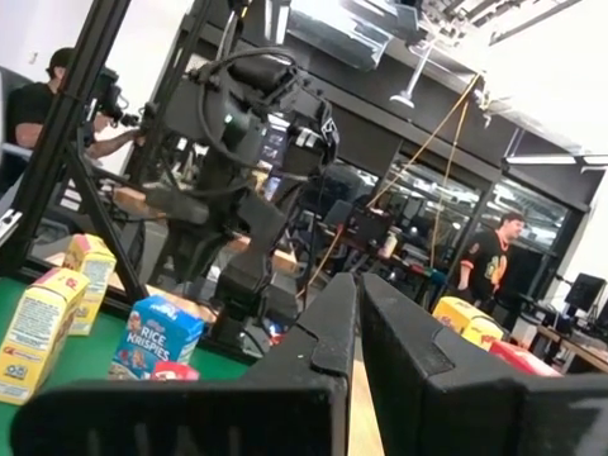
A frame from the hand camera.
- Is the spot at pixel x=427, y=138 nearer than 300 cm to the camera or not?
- no
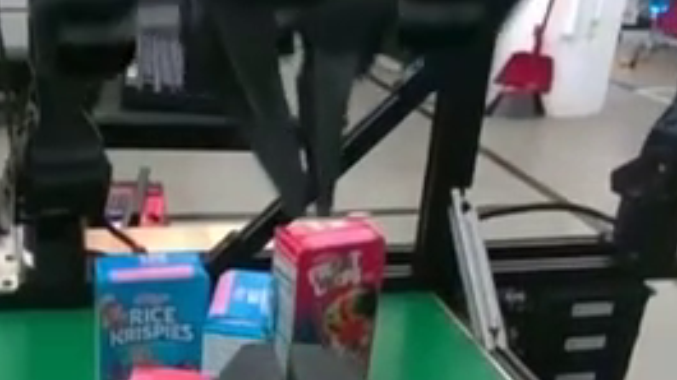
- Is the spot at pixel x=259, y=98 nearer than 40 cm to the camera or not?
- yes
